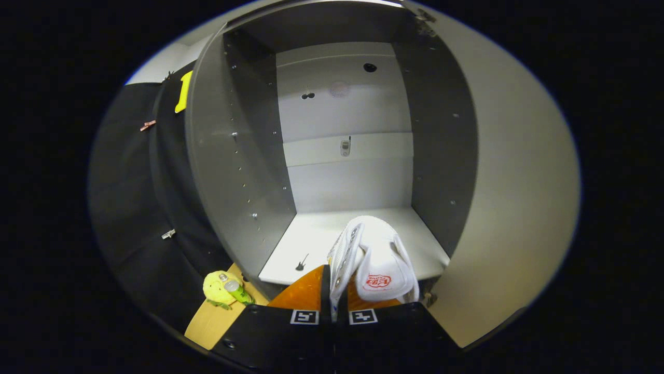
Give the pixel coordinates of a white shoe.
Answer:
(376, 254)

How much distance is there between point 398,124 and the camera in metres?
0.39

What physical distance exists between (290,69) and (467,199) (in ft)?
1.79

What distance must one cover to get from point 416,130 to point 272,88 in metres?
0.39

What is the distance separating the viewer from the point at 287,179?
0.46 meters

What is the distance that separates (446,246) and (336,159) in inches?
13.83

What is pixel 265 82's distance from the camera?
0.986ft

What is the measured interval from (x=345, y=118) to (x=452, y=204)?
336 millimetres

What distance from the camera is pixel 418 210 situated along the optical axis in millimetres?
411

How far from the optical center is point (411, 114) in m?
0.36

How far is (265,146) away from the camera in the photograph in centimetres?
34.1

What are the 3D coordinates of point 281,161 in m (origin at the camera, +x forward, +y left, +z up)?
(0.422, 0.143, 0.097)

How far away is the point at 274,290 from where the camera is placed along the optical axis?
303mm

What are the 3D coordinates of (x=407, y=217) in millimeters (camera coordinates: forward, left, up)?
(418, -189, -73)

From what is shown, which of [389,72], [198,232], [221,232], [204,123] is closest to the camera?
[204,123]

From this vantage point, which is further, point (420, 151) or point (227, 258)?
point (227, 258)

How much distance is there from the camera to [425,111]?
0.940ft

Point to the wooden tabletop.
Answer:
[212,319]

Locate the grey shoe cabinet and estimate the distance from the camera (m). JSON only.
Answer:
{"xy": [343, 130], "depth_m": 0.409}

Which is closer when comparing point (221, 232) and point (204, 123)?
point (204, 123)

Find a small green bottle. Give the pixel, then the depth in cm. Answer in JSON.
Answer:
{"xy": [242, 296], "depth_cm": 37.6}
